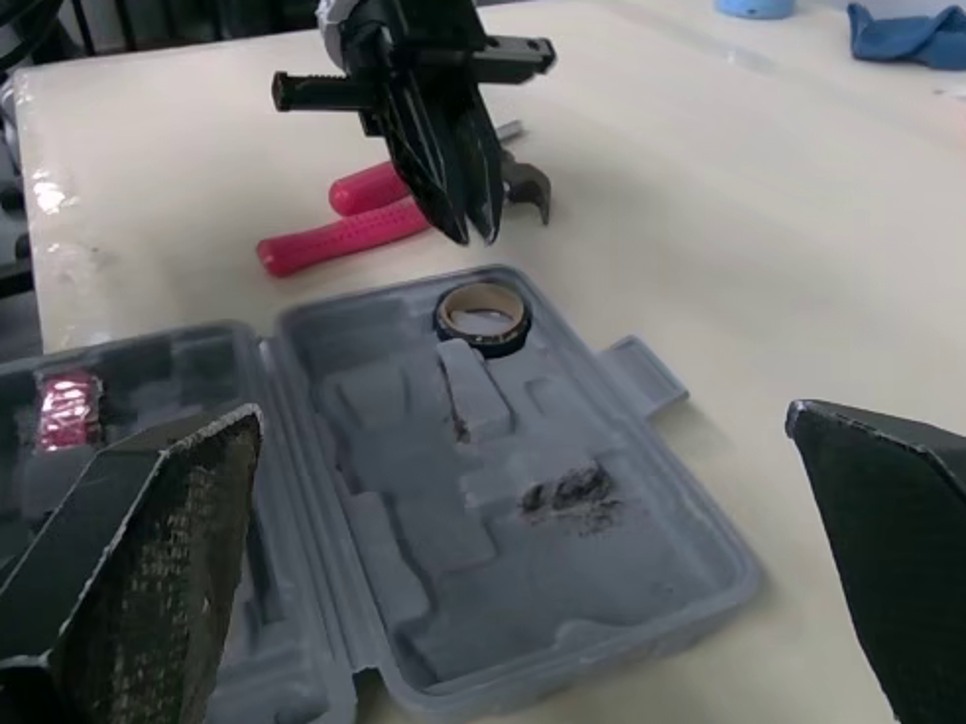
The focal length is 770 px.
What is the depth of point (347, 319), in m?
0.338
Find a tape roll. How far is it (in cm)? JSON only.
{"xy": [477, 298], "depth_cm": 34.4}
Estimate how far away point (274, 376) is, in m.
0.318
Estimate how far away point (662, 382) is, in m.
0.322
